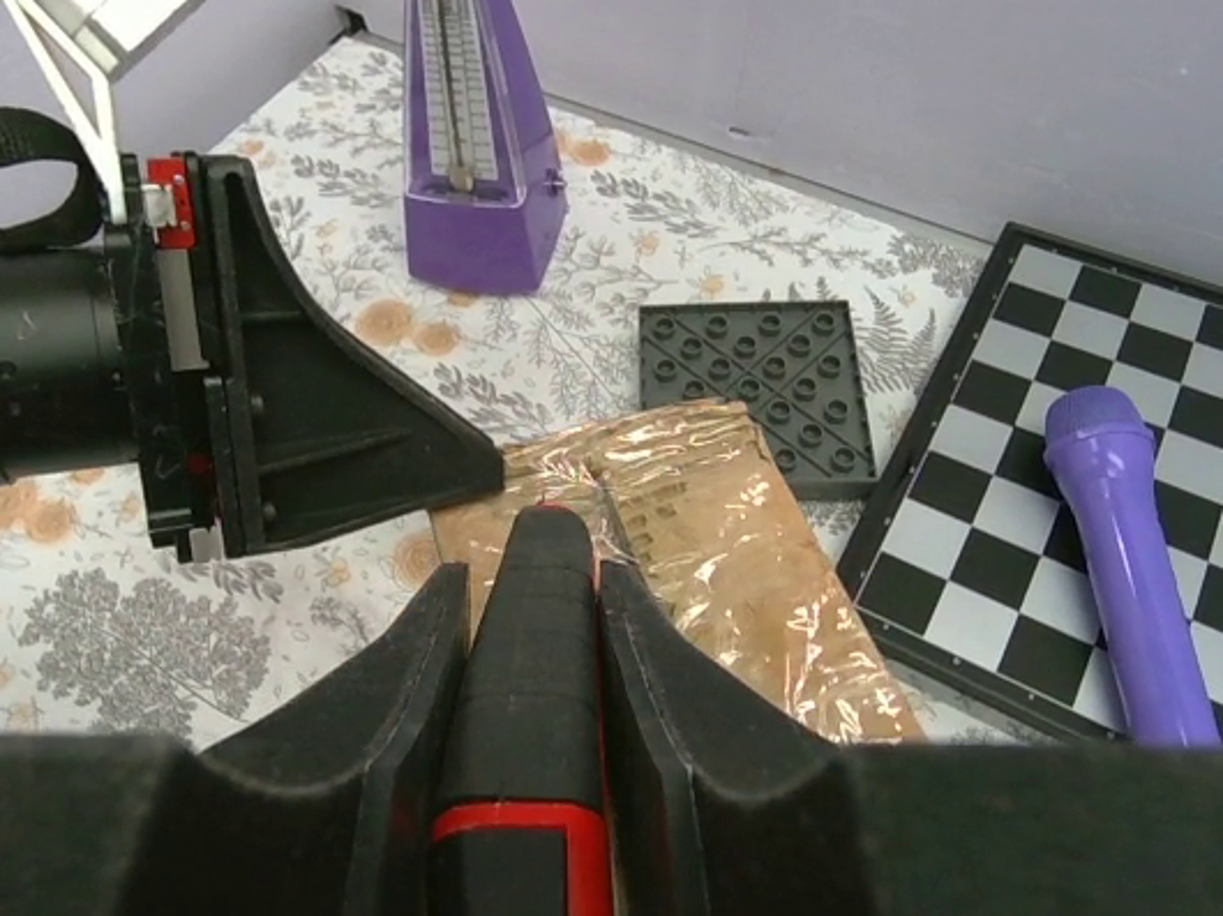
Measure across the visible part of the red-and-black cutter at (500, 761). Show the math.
Physical size ≈ 1.7 cm
Opposite edges: (444, 764), (601, 758)
Size in the image = √((601 - 444)² + (764 - 758)²) = 157 px
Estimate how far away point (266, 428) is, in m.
0.237
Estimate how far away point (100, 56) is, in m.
0.196
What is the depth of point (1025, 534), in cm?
46.5
